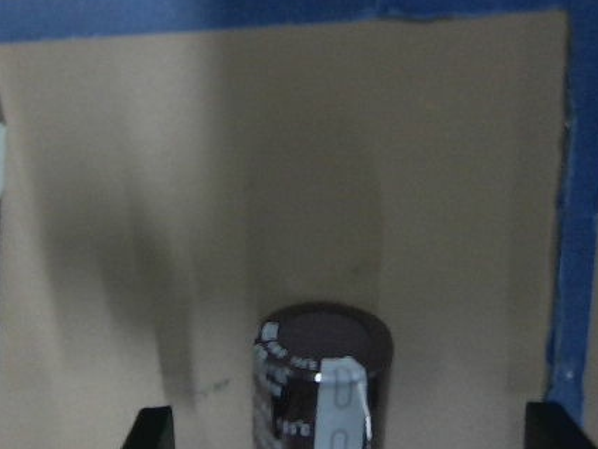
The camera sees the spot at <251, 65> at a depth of 0.135 m.
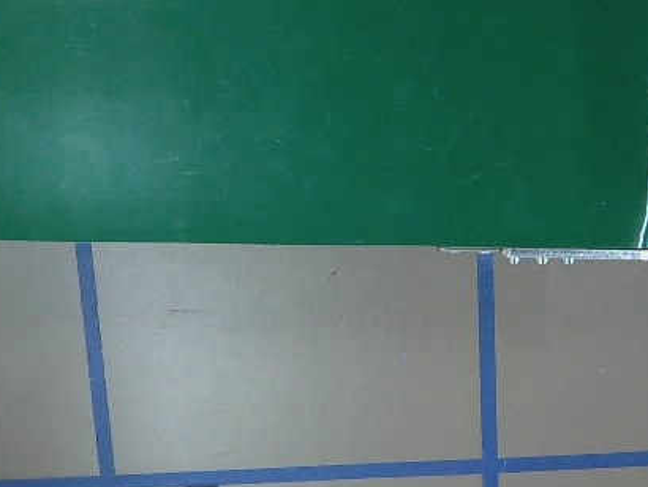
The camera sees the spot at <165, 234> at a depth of 0.377 m.
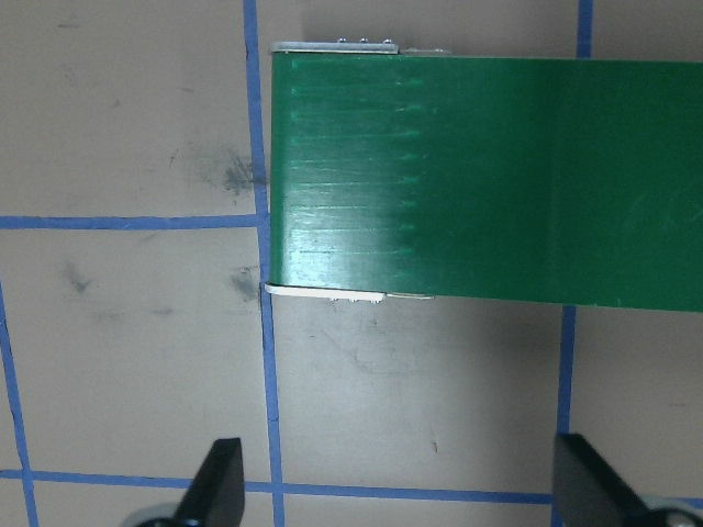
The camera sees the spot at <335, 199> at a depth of 0.334 m.
